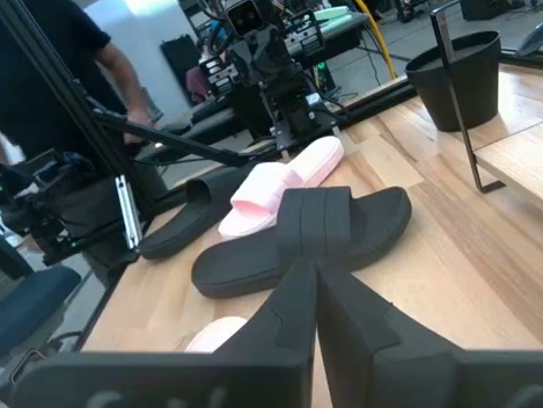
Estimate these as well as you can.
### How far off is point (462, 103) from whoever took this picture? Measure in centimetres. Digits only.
47.8

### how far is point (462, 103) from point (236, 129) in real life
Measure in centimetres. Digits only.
72.7

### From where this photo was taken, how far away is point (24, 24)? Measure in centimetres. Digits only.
66.0

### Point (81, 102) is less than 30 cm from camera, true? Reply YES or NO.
NO.

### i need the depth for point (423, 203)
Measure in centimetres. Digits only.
40.6

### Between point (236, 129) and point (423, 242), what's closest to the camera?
point (423, 242)

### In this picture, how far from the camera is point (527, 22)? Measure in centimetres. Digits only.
329.1

